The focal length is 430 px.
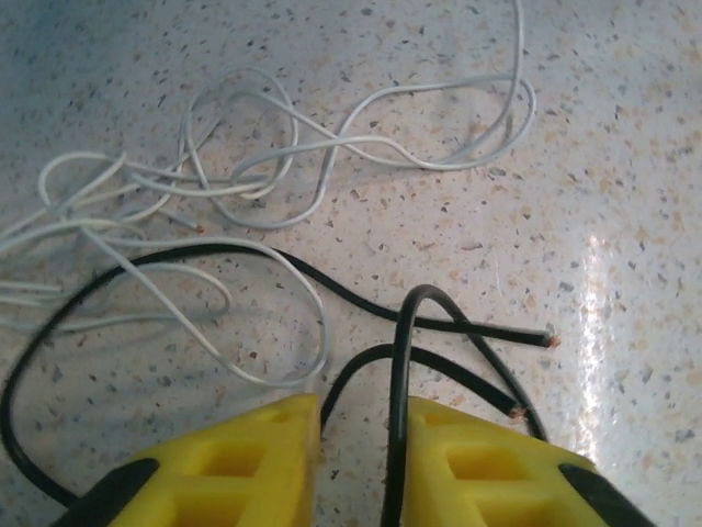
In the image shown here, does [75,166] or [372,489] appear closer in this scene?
[372,489]

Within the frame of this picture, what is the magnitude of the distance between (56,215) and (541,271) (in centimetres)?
15.7

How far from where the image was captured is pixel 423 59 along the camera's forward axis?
0.148 metres

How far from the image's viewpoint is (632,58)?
143mm

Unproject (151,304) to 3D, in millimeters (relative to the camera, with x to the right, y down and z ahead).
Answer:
(-62, 13, 132)

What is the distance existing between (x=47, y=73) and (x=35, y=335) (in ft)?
0.319

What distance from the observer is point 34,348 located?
0.131 metres

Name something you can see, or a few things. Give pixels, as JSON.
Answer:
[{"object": "black strand", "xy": [396, 373]}]

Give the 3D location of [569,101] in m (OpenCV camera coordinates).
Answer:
(0.073, -0.054, 0.141)

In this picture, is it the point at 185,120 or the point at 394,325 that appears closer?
the point at 394,325

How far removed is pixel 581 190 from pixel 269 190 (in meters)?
0.099

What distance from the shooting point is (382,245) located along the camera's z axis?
0.435 ft

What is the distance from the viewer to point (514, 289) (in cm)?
12.7

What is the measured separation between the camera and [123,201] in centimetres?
14.2

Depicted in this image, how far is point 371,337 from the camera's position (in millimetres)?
126

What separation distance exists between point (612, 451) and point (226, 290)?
0.119 metres

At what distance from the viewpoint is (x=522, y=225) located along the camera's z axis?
0.431ft
